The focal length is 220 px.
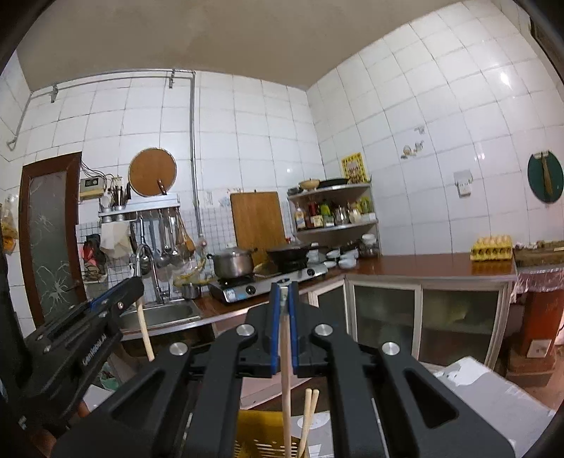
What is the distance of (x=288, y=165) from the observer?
198.1 centimetres

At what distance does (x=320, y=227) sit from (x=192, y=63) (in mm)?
1906

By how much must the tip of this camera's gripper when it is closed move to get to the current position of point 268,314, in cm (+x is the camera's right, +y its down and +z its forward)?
(-0.8, 0.1, -3.6)

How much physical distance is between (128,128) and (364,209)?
2.059 m

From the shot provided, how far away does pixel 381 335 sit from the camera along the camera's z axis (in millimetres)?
1226

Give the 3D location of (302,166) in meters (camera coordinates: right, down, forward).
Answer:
(0.196, -0.637, 2.076)

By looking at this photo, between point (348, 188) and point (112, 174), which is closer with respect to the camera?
point (112, 174)

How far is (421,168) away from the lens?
1.356 m

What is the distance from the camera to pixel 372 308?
4.202 feet

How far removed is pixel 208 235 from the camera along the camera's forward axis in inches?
59.62

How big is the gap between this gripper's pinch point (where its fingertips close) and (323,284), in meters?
1.241

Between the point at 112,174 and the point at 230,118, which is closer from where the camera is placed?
the point at 112,174

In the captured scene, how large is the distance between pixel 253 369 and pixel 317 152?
2.355 meters

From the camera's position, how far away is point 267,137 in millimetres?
1883

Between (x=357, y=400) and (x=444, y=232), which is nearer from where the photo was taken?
(x=357, y=400)

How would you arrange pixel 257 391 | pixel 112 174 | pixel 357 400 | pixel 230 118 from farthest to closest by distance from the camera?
pixel 230 118 > pixel 112 174 > pixel 257 391 > pixel 357 400

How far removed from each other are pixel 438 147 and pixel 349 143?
0.887 meters

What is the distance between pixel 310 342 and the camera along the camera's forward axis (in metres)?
0.077

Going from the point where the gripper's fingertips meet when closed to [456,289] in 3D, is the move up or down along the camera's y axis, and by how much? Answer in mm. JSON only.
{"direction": "down", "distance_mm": 242}

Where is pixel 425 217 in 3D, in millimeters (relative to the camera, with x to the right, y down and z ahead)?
(1086, -105, 1395)

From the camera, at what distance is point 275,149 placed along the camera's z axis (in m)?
1.921

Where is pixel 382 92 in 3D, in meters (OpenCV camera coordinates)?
(0.872, -1.207, 1.461)

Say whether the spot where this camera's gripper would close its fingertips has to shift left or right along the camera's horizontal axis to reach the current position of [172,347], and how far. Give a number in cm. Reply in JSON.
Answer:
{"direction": "left", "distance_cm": 4.3}

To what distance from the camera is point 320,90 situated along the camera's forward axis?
6.702ft

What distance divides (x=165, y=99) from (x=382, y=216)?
2104 mm

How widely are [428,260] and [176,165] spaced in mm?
1902

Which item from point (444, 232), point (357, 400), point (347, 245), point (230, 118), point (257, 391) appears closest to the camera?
point (357, 400)
